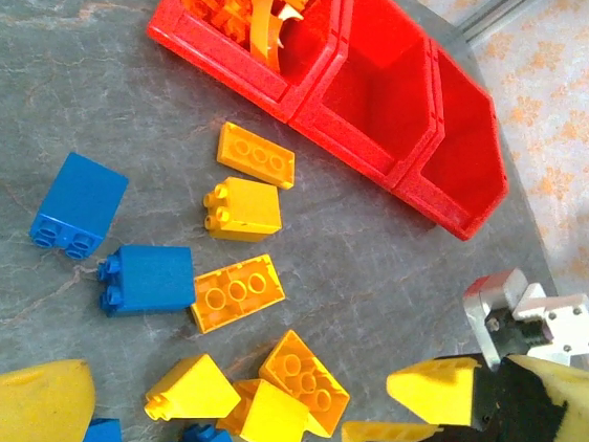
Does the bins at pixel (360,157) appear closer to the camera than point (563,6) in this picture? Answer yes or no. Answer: yes
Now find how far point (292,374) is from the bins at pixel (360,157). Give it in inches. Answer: about 7.6 in
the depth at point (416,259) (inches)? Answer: about 16.6 in
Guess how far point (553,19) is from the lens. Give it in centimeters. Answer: about 70.8 cm
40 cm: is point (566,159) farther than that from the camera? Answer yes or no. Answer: yes
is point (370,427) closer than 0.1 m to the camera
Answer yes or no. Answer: no
